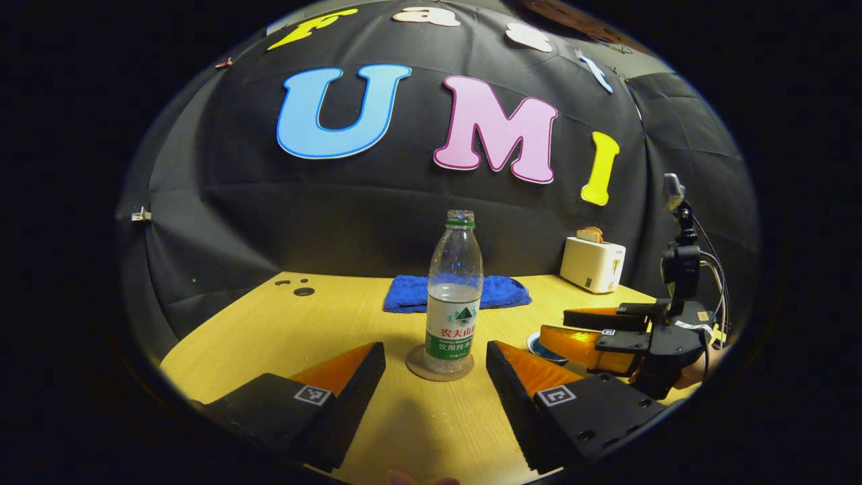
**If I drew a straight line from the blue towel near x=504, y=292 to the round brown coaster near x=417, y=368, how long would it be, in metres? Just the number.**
0.307

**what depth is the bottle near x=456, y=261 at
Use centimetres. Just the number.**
22.0

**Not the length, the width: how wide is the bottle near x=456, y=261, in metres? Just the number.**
0.059

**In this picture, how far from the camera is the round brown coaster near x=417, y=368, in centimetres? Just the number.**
25.8

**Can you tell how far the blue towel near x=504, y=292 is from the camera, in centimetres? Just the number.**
48.6

